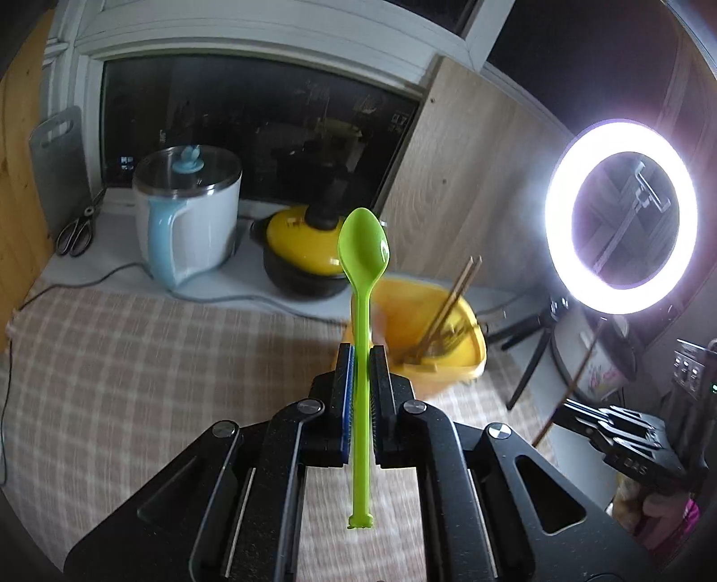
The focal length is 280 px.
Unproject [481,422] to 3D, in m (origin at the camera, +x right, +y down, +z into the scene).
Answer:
(0.188, 0.213, 0.355)

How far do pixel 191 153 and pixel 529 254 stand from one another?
0.736 m

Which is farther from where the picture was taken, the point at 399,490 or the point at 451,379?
the point at 399,490

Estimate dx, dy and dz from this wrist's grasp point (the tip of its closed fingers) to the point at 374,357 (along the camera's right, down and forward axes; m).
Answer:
(0.006, -0.005, -0.023)

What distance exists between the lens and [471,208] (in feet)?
1.597

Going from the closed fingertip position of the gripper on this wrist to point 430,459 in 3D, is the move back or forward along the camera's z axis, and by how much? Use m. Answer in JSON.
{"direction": "back", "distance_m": 0.076}

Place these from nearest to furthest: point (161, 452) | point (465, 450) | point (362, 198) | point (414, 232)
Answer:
1. point (465, 450)
2. point (161, 452)
3. point (414, 232)
4. point (362, 198)

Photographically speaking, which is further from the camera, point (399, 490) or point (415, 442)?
point (399, 490)

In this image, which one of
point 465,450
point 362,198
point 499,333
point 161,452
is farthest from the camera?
point 362,198

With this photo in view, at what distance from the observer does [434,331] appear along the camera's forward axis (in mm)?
311

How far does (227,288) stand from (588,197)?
498mm

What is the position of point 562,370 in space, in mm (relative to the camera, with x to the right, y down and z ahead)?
(471, 203, 491)

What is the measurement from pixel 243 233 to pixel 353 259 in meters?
0.414

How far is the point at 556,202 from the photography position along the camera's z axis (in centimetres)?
25.2

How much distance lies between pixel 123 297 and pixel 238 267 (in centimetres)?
19.5

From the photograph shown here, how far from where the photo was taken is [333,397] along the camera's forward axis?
8.1 cm

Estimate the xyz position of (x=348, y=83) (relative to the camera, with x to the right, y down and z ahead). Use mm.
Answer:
(-18, -338, 379)

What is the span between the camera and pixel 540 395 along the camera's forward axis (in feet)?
1.428

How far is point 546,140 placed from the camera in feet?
1.345

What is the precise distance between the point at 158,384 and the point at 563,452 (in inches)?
25.81

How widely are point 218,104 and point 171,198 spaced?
0.234m

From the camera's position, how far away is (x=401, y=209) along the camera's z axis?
0.460 metres

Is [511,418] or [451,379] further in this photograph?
[511,418]

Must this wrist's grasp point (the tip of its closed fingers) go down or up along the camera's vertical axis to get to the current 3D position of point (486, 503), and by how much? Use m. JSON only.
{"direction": "down", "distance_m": 0.021}

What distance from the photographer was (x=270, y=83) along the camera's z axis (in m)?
0.354

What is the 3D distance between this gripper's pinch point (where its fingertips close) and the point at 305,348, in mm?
240

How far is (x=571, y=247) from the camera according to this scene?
0.876ft
